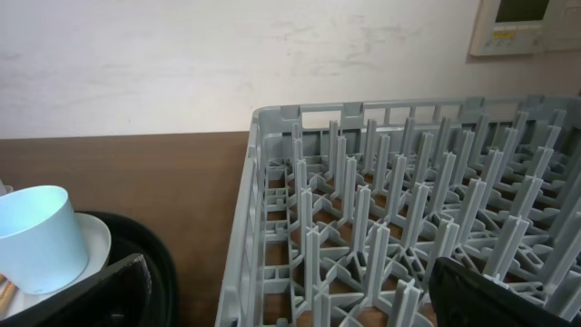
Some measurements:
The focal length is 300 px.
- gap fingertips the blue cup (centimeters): 27
